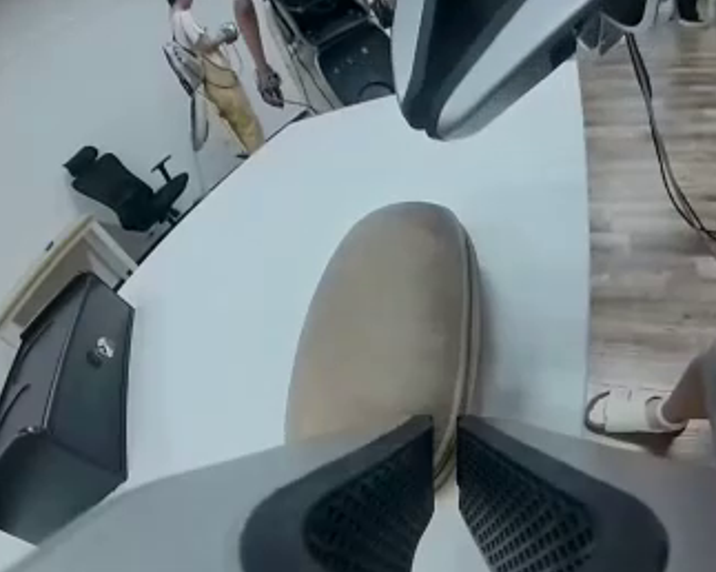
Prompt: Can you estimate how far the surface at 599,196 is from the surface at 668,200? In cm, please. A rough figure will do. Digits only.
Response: 31

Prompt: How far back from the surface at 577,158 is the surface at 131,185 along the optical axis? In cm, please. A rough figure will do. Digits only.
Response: 227

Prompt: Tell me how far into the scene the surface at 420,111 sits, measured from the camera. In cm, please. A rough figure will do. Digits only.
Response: 14

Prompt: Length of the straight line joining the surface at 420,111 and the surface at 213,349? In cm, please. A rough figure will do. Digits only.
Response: 23

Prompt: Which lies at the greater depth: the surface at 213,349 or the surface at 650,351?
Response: surface at 650,351

